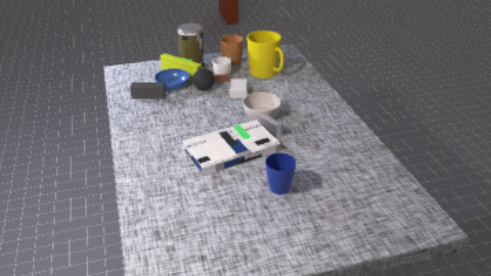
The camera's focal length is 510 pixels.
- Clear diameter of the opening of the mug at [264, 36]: 0.083 meters
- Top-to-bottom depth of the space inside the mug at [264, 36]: 0.101 meters
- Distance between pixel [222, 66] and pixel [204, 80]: 0.091 meters
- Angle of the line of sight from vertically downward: 56 deg
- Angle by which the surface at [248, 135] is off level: 0 deg
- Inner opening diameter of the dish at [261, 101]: 0.085 meters
